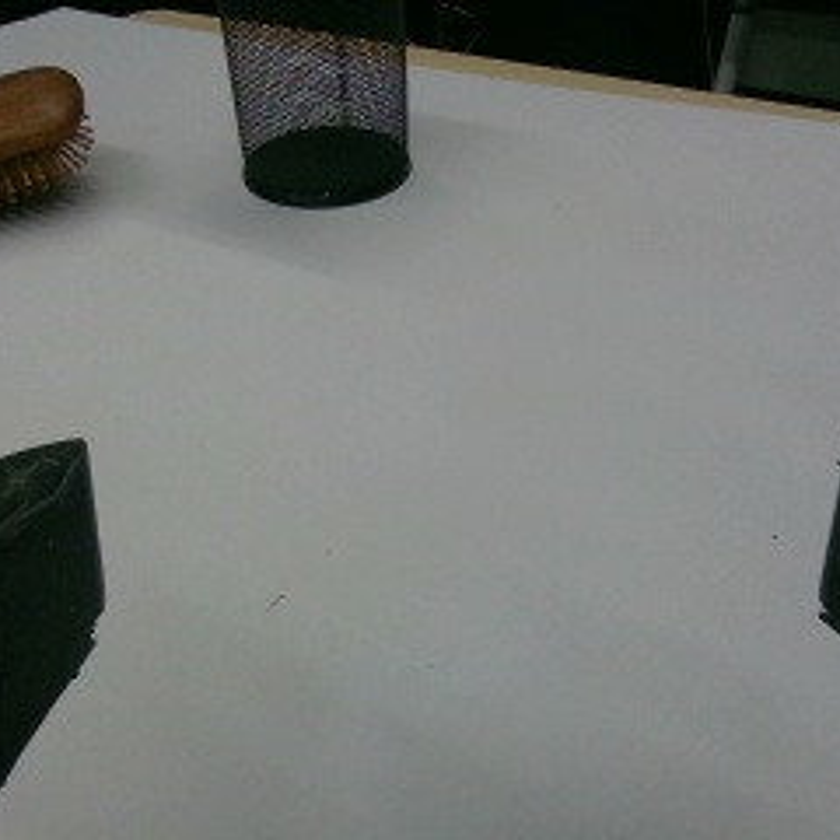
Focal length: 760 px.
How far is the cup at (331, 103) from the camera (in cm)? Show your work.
Actual size ≈ 7.4 cm
Opposite edges: (236, 103), (404, 103)
Size in the image = 404 − 236 = 168 px
Distance from the camera = focal length × actual size / size in the image = 760 × 7.4 / 168 = 33.5 cm
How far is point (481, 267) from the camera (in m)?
0.306
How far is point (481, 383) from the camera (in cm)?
25.3
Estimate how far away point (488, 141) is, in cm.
39.9
